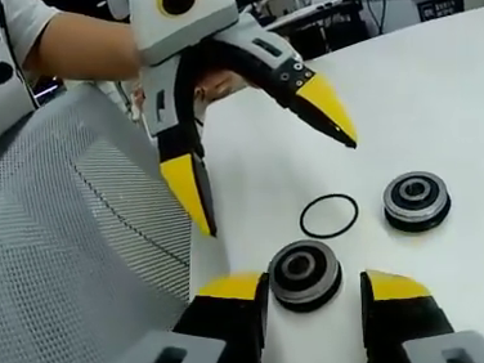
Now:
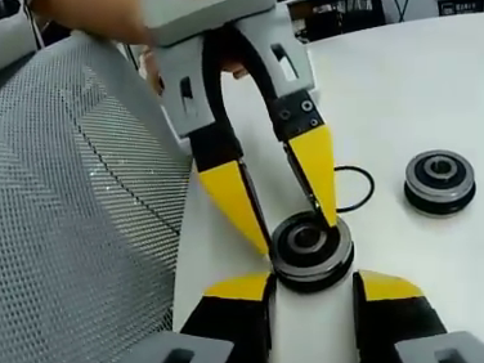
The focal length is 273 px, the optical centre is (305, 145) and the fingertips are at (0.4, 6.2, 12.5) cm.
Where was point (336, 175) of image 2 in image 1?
[321, 203]
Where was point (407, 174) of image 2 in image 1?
[385, 199]
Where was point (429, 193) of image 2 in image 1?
[406, 215]
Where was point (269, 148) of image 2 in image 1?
[258, 180]
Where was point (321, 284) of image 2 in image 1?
[314, 304]
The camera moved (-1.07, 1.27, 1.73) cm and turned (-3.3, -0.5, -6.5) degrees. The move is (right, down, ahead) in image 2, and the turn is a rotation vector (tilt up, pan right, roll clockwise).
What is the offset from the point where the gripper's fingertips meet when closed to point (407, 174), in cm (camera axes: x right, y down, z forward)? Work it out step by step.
Match in image 1: (385, 199)
Lens distortion: too large to triangulate
Estimated depth ~ 15.1 cm
Right of the camera ~ 5.9 cm
Down from the camera ~ 1.7 cm
From the fingertips = (right, down, depth) - fingertips = (5.9, 1.7, 15.1) - (0.4, 6.2, 12.5) = (5.5, -4.5, 2.6) cm
Between the fingers? no
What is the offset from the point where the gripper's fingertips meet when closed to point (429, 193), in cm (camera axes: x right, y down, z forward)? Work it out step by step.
Match in image 1: (406, 215)
Lens distortion: too large to triangulate
Estimated depth ~ 13.4 cm
Right of the camera ~ 6.6 cm
Down from the camera ~ 2.6 cm
From the fingertips = (right, down, depth) - fingertips = (6.6, 2.6, 13.4) - (0.4, 6.2, 12.5) = (6.2, -3.6, 0.9) cm
Between the fingers? no
